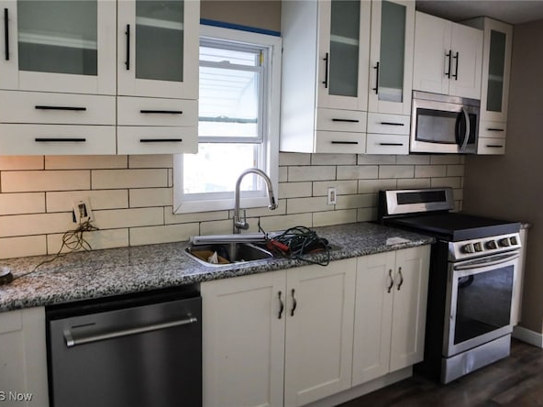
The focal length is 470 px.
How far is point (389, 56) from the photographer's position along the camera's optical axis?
112 inches

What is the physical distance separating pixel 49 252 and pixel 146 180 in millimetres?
568

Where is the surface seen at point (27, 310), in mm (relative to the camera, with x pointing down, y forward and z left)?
(367, 1630, 840)

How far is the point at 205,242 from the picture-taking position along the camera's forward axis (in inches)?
94.8

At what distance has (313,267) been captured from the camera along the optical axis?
230 cm

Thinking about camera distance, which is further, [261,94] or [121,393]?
[261,94]

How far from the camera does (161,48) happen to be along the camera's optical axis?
6.78 ft

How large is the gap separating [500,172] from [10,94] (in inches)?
130

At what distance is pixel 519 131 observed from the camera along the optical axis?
3471mm

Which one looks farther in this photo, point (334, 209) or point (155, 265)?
point (334, 209)

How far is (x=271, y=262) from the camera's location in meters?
2.16

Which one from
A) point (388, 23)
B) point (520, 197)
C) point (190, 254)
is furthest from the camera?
point (520, 197)

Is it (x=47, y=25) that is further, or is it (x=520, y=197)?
(x=520, y=197)

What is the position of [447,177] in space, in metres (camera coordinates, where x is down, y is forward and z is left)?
(-0.21, 3.77, -1.40)

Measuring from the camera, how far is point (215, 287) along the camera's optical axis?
2.00m

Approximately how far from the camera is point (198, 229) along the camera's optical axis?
2612 mm

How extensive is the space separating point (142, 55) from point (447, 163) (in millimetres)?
2628

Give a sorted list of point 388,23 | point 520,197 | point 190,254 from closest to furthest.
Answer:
point 190,254, point 388,23, point 520,197

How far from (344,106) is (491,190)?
5.61 ft

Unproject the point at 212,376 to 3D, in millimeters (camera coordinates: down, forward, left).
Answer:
(749, 2051, 256)

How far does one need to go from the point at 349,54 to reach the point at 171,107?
1.14 metres

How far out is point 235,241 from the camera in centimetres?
246

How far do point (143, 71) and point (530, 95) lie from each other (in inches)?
109
